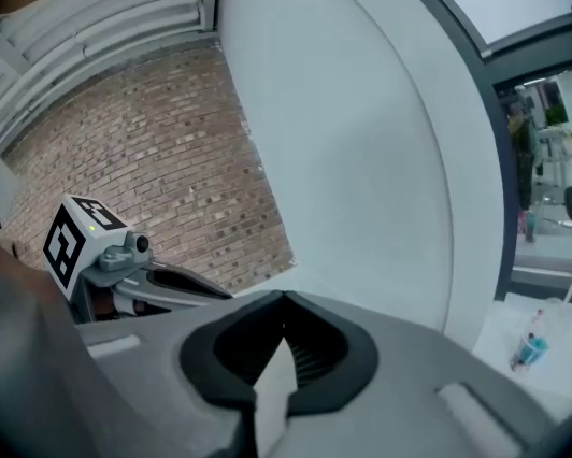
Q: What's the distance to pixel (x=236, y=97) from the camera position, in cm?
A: about 98 cm
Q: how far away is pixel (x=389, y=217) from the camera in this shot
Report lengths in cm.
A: about 37 cm
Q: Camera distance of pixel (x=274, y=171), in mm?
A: about 963 mm
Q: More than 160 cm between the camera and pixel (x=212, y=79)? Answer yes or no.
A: no
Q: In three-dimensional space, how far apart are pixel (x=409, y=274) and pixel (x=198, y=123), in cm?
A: about 141 cm
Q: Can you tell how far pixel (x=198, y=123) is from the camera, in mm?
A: about 925 mm
